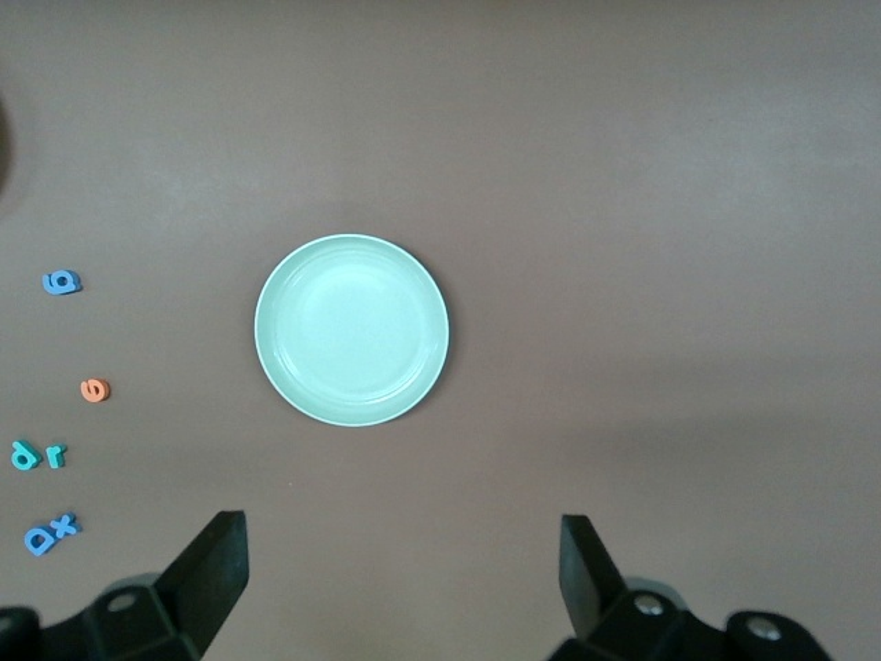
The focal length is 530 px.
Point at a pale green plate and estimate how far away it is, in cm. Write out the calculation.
Location: (350, 320)
Edges: (255, 330), (448, 330)
Apparent size = 448 - 255 = 193 px
Real size ≈ 19.9 cm
Depth = focal length * real size / apparent size = 530 * 19.9 / 193 = 54.6 cm
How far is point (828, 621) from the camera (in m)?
0.61
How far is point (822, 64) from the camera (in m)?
0.52
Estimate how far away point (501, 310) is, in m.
0.56
